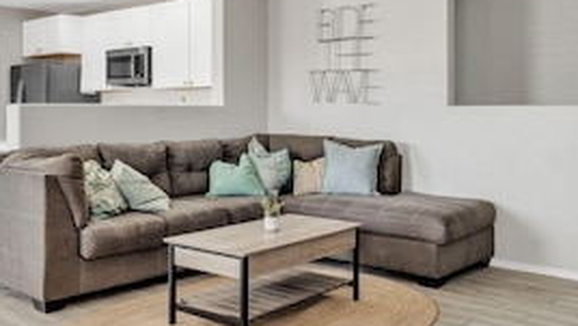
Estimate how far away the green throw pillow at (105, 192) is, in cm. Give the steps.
Endpoints: (92, 159), (107, 217)
Actual size: about 39.5 cm
Size in pixels = sqrt((107 - 92)^2 + (217 - 159)^2) = 60 px
Focal length: about 660 px
Depth = focal length * actual size / size in pixels = 660 * 39.5 / 60 = 434.5 cm
